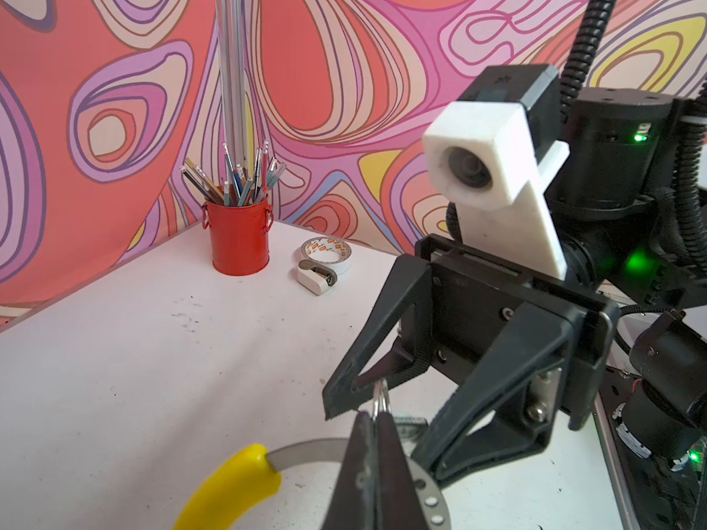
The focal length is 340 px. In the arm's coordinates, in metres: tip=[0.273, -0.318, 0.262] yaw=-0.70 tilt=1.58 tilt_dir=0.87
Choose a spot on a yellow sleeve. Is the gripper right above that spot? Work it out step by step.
Yellow sleeve: at (244, 481)
Where the gripper would land: below the image
Offset right in the image ≈ -0.037 m
Offset up in the image ≈ 0.003 m
Image right, in the arm's axes = (cos(yaw), sin(yaw)) = (cos(-0.70), sin(-0.70)) = (0.765, -0.644)
Image up, in the arm's axes = (-sin(yaw), cos(yaw)) = (0.644, 0.765)
Move = offset right · image right + offset up · image up = -0.037 · (0.765, -0.644) + 0.003 · (0.644, 0.765) = (-0.026, 0.026) m
Target = tip + move = (0.273, -0.318) + (-0.026, 0.026) = (0.247, -0.292) m
Length of the move = √((-0.026)² + 0.026²) = 0.037 m
Lined up (within 0.02 m)? 0.037 ≥ 0.02, so no
